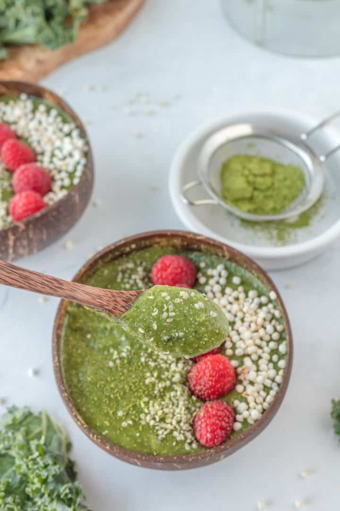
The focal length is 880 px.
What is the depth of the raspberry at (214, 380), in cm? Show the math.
Opposite edges: (188, 377), (236, 377)
True size ≈ 2.3 cm
Apparent size = 236 - 188 = 48 px
Distance from the camera = focal length × true size / apparent size = 880 × 2.3 / 48 = 42.2 cm
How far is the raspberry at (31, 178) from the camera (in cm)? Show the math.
Opposite edges: (11, 180), (52, 180)
True size ≈ 2.2 cm
Apparent size = 52 - 11 = 41 px
Distance from the camera = focal length × true size / apparent size = 880 × 2.2 / 41 = 47.2 cm
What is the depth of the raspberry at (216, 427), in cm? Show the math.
Opposite edges: (214, 400), (213, 447)
True size ≈ 2.2 cm
Apparent size = √((214 - 213)² + (447 - 400)²) = 47 px
Distance from the camera = focal length × true size / apparent size = 880 × 2.2 / 47 = 41.2 cm
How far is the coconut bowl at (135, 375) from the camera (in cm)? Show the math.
Opposite edges: (52, 349), (292, 349)
True size ≈ 11.6 cm
Apparent size = 292 - 52 = 240 px
Distance from the camera = focal length × true size / apparent size = 880 × 11.6 / 240 = 42.5 cm
